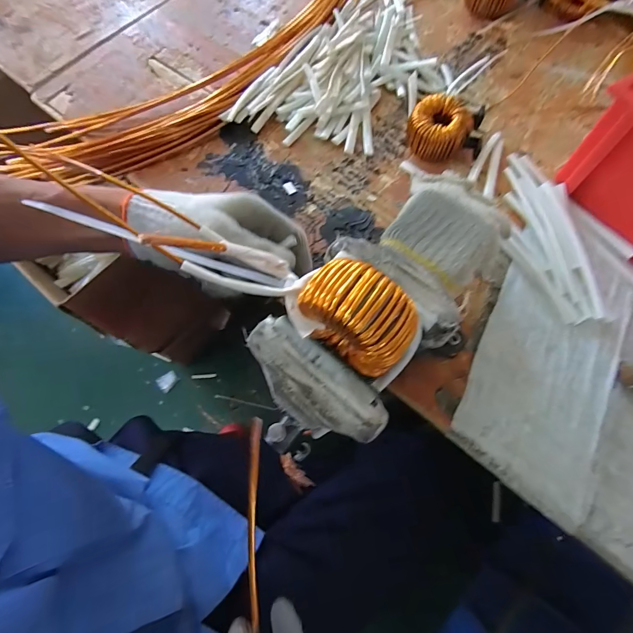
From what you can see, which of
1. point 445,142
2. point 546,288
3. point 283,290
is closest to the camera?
point 283,290

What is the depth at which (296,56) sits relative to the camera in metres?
0.484

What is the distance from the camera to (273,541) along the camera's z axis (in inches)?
16.13

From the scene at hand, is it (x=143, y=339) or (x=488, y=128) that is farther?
(x=143, y=339)

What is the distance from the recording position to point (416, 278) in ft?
0.813

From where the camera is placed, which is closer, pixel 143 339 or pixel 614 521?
pixel 614 521

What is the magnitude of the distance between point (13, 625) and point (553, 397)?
0.434 meters

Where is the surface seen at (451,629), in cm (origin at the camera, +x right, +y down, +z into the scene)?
(33.9, 78.6, 87.8)

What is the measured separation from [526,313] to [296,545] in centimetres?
36.1

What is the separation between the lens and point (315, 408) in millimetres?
226

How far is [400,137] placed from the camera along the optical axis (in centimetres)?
46.2

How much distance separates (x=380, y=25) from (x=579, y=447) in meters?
0.597

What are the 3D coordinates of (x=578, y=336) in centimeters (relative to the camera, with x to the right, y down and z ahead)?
(26.0, 2.0, 34.7)

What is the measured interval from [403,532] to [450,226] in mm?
1191

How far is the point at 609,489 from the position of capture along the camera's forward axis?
0.991ft

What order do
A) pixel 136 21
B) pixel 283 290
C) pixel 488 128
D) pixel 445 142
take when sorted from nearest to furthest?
pixel 283 290
pixel 445 142
pixel 488 128
pixel 136 21

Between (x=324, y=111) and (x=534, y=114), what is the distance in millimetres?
276

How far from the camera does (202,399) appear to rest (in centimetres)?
115.0

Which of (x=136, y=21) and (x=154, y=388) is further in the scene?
(x=154, y=388)

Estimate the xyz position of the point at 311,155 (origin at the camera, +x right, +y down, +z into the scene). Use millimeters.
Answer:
(-7, -210, 455)

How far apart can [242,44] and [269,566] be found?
0.724 m

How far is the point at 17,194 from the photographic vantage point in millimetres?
279

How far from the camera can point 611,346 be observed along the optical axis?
340 millimetres
